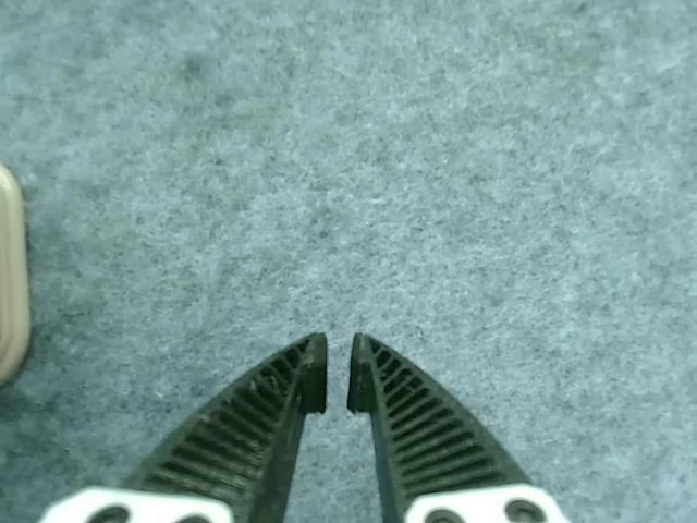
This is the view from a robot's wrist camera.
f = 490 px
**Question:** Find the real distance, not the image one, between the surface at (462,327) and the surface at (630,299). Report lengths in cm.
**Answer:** 7.7 cm

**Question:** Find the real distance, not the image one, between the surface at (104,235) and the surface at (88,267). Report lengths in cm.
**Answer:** 1.5 cm

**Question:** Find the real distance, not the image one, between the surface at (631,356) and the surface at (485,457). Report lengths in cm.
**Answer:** 16.8 cm

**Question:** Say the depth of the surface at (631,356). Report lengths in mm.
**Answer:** Around 219 mm.

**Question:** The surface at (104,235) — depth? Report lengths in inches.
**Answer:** Approximately 8.7 in.

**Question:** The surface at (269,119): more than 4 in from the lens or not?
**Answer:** yep

